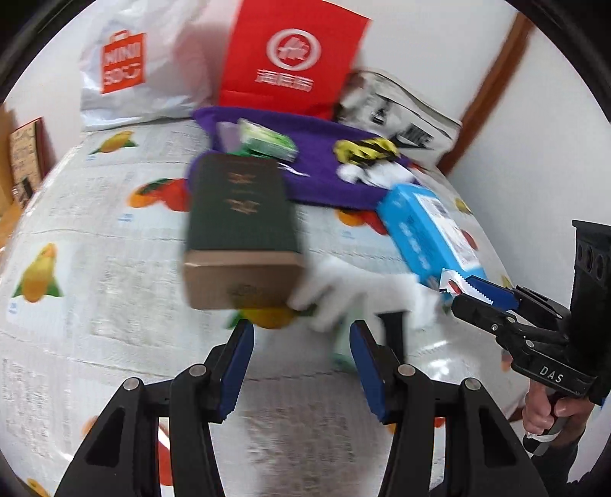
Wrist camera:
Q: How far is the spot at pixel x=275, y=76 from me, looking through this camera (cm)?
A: 31.5 cm
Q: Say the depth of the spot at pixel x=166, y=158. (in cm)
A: 24.8 cm
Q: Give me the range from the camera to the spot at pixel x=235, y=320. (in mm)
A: 171 mm
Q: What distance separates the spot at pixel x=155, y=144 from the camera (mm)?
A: 258 mm
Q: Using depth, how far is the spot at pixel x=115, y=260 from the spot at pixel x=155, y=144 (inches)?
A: 8.0 in
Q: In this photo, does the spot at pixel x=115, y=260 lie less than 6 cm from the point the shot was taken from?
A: no
